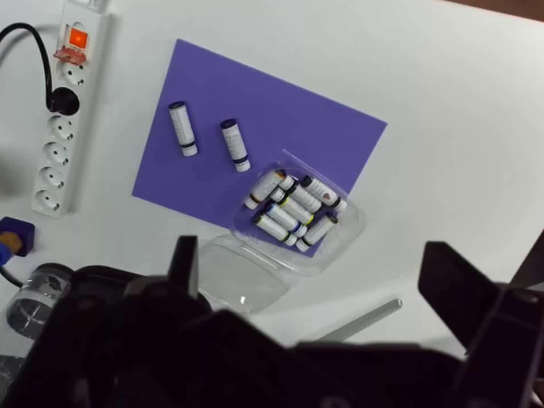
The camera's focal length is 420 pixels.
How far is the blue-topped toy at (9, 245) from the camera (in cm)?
69.4
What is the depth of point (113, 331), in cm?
10.9
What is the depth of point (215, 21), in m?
0.556
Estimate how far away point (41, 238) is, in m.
0.733
